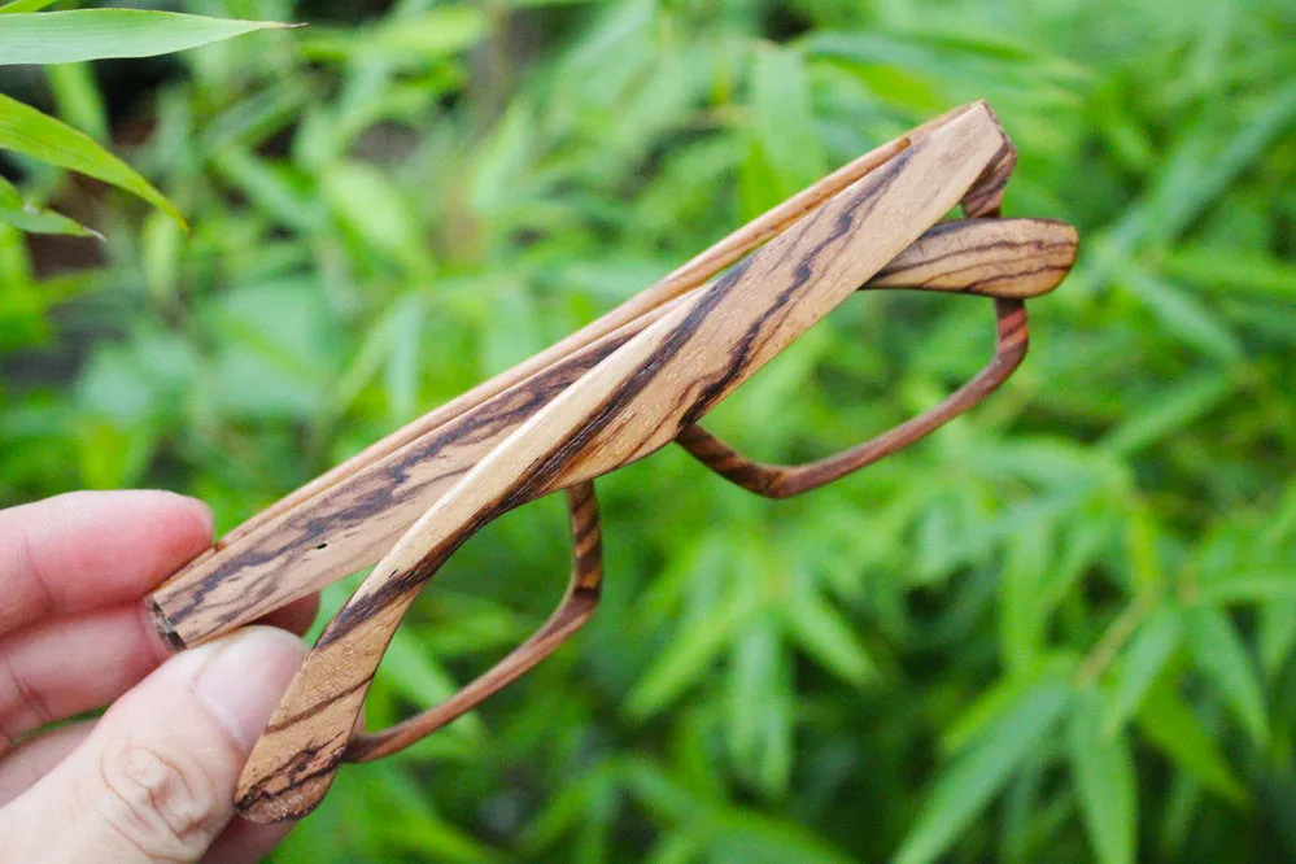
1. Tell me the distance between the camera and the zebra wood eyeglasses. Reply in plain English.
The estimated depth of the zebra wood eyeglasses from the camera is 21.3 cm.
2. i need the depth for the surface at x=360, y=536
Reply in plain English.
Looking through the camera, the surface at x=360, y=536 is about 22.2 cm away.
3. Where along the depth axis is the surface at x=575, y=411, counting from the camera? Reply in plain English.
In camera coordinates, the surface at x=575, y=411 has a depth of 21.0 cm.
4. Using depth, how far is the zebra wood eyeglasses at x=607, y=433 from the surface at x=575, y=411? Reply in plain English.
Taking depth into account, the zebra wood eyeglasses at x=607, y=433 and the surface at x=575, y=411 are 0.6 cm apart.
5. Estimate how far from the lens the surface at x=605, y=454 is. Reply in plain English.
From the lens, the surface at x=605, y=454 is about 21.4 cm away.
6. What's the spatial distance between the surface at x=1024, y=279 and the surface at x=605, y=454? Reply in plain English.
The direct distance between the surface at x=1024, y=279 and the surface at x=605, y=454 works out to 7.0 cm.
7. Tell me the distance between the camera and the surface at x=1024, y=279. Reply in plain English.
From where the picture was taken, the surface at x=1024, y=279 is about 23.4 cm away.
